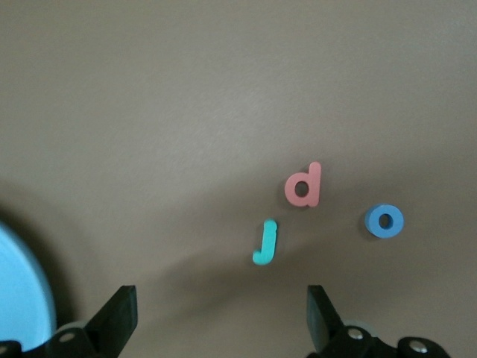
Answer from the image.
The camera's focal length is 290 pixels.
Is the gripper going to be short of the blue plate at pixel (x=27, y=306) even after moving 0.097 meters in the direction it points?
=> No.
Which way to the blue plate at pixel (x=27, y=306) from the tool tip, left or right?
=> left
